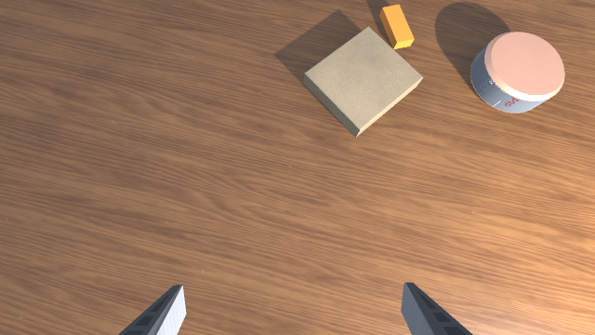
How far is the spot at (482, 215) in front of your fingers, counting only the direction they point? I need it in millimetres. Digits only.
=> 171
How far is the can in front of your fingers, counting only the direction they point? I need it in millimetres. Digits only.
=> 220
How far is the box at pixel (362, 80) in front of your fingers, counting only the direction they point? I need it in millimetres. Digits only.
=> 226
